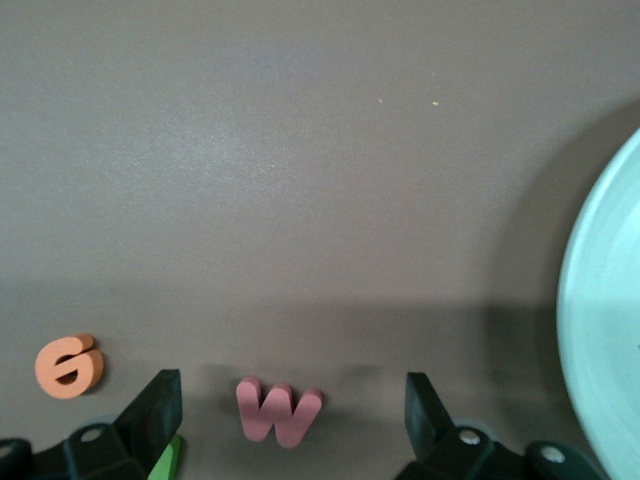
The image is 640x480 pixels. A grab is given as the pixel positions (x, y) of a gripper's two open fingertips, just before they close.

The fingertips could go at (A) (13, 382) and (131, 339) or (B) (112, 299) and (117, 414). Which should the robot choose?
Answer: A

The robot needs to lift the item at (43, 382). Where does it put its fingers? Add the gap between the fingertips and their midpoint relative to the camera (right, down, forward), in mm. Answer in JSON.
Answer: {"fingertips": [[52, 314], [96, 414]], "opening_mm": 48, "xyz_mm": [-109, 54, 169]}

